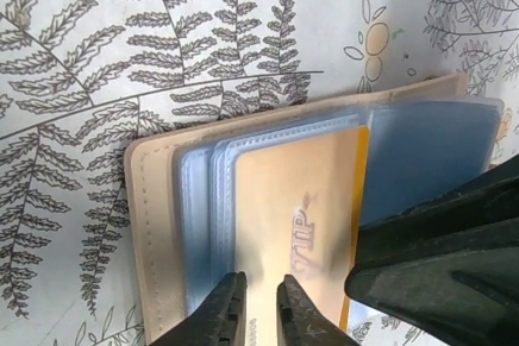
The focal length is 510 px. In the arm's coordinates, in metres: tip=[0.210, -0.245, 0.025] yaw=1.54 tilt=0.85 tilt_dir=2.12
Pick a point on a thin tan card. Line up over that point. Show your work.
Thin tan card: pixel (299, 178)
Spot straight below the gripper: (221, 263)
Error right in the image: about 0.024 m
Error up in the image: about 0.024 m
Image right, in the arm's axes = (cos(yaw), sin(yaw)) = (cos(1.54), sin(1.54)) = (0.031, 1.000)
Image up, in the arm's axes = (-sin(yaw), cos(yaw)) = (-1.000, 0.031)
Move = error right * image right + error up * image up = 0.024 * (0.031, 1.000) + 0.024 * (-1.000, 0.031) = (-0.023, 0.025) m
Target = tip + move = (0.210, -0.245) + (-0.023, 0.025) = (0.187, -0.220) m
Length of the move = sqrt((-0.023)^2 + 0.025^2) = 0.034 m
Lined up before moving (within 0.02 m)? 0.034 >= 0.02, so no
